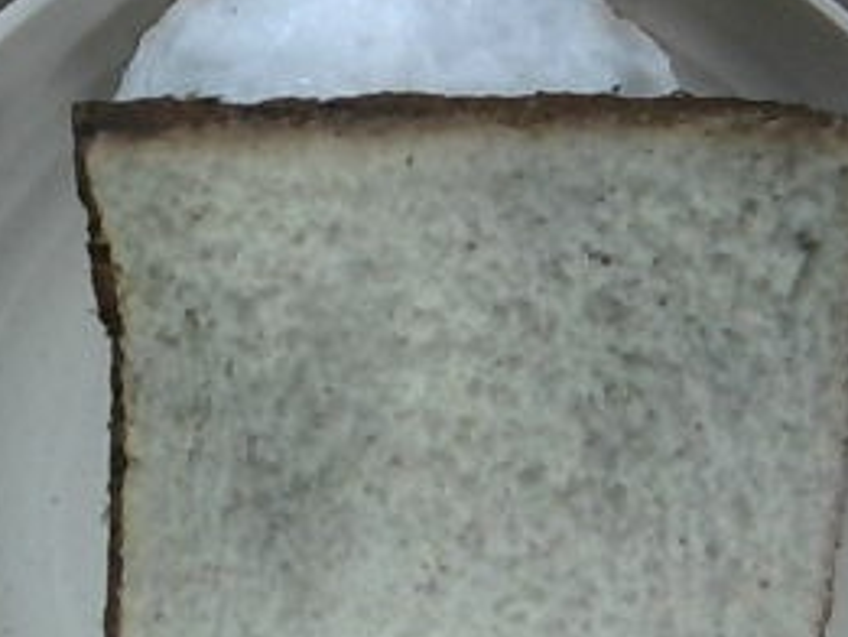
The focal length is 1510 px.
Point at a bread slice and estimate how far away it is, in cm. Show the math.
Position in the image: (488, 372)
Opposite edges: (112, 550), (833, 550)
Size in pixels = 833 - 112 = 721 px
Actual size ≈ 10.1 cm
Distance = focal length * actual size / size in pixels = 1510 * 10.1 / 721 = 21.2 cm
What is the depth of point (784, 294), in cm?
20.2
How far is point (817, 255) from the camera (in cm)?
20.2
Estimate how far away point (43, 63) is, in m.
0.217
